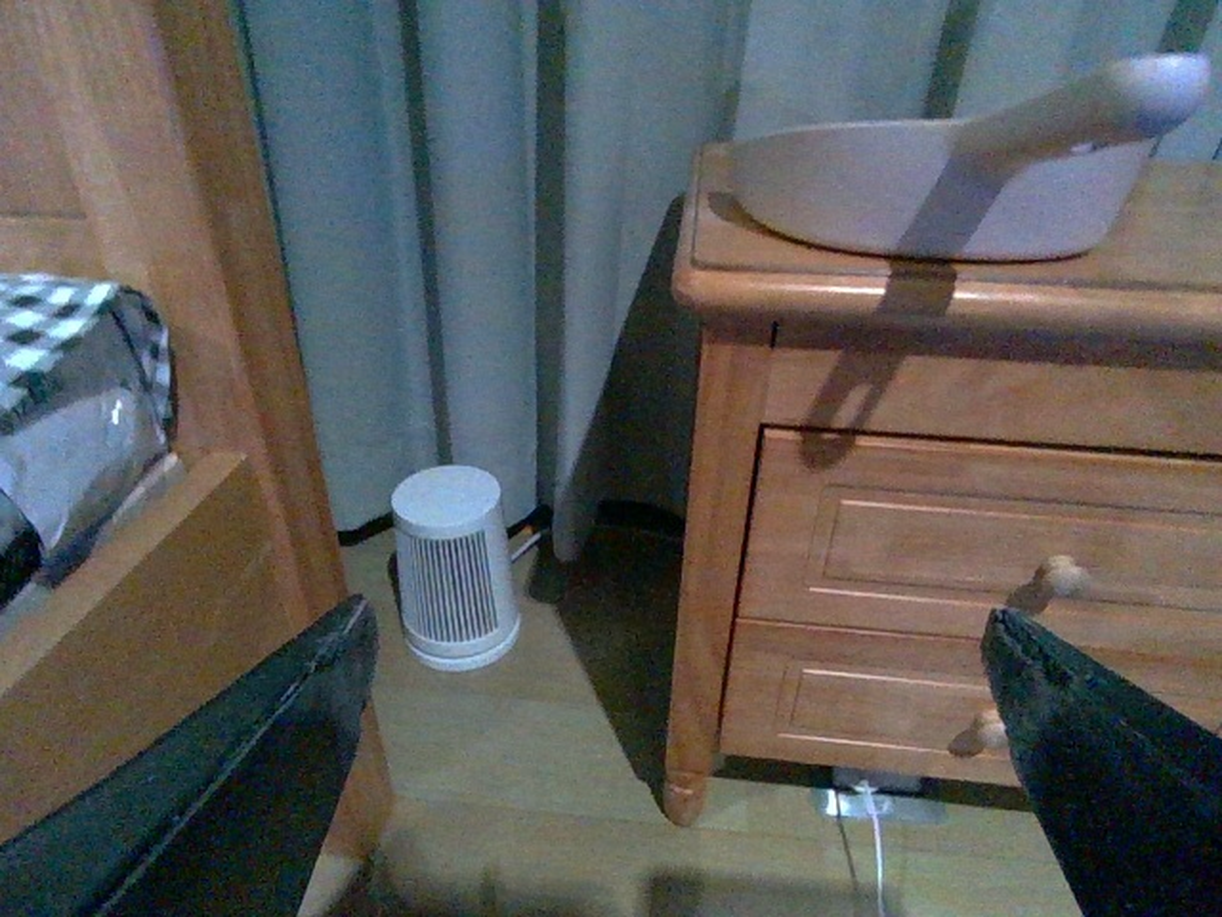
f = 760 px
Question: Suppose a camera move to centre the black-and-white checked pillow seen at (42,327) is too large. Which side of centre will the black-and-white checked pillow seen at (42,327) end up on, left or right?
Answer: right

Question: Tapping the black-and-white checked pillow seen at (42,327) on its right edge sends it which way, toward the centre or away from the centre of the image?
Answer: away from the centre

